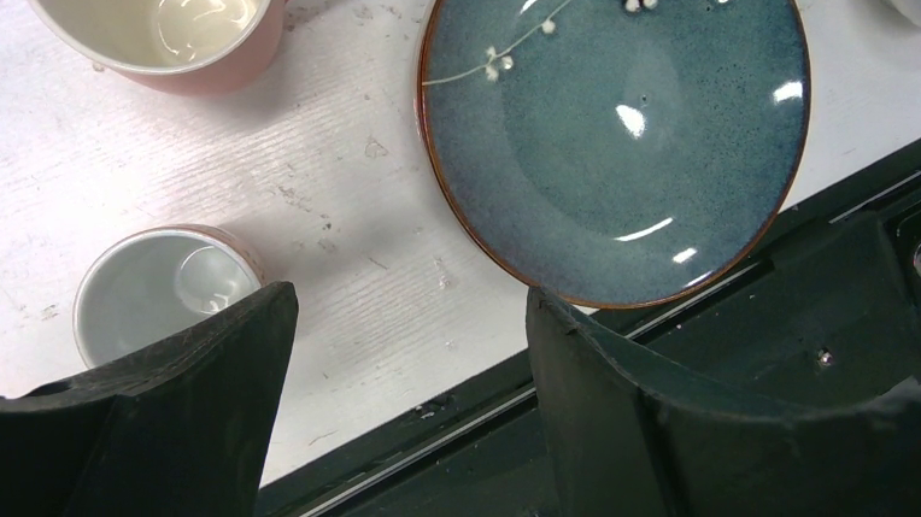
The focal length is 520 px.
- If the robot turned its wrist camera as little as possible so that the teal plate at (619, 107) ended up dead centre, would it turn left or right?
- right
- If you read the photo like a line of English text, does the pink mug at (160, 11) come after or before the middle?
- before
